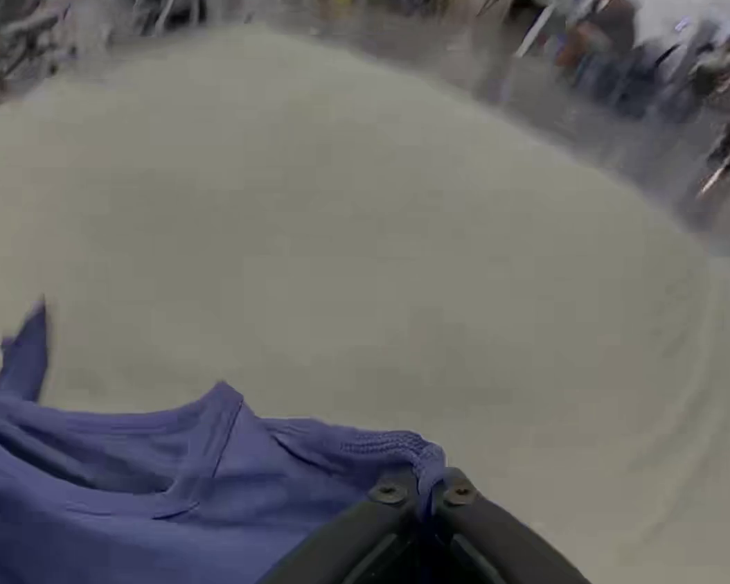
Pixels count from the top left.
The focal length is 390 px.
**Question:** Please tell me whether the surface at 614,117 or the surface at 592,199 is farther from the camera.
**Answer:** the surface at 614,117

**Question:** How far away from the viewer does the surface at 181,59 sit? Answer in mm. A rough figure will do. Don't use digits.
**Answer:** nine hundred three millimetres

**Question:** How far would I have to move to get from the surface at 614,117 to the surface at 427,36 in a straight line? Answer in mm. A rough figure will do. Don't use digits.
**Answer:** two thousand two hundred seventy-six millimetres

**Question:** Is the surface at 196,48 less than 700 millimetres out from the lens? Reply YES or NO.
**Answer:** NO

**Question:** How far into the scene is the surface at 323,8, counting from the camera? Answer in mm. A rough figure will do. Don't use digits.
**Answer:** three thousand eight hundred seventy-seven millimetres

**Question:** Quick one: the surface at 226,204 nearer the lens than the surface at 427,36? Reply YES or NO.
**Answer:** YES

